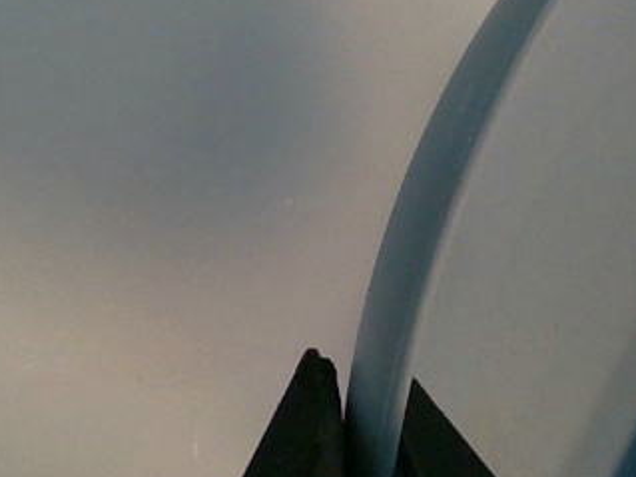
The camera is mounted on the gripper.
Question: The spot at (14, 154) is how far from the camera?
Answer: Roughly 0.311 m

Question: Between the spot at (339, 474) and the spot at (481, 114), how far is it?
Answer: Roughly 0.039 m

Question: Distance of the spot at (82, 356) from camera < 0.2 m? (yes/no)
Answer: No

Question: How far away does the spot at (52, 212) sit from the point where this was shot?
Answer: Roughly 0.324 m

